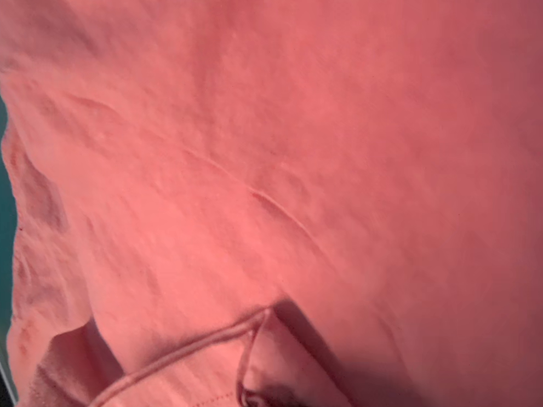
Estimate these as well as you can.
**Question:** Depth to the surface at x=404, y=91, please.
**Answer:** Approximately 6.3 centimetres.

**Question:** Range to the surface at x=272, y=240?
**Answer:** The depth is 8.7 centimetres.

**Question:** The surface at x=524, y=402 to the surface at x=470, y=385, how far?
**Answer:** Close to 0.8 centimetres.

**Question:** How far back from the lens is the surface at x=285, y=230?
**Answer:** Maybe 8.4 centimetres.

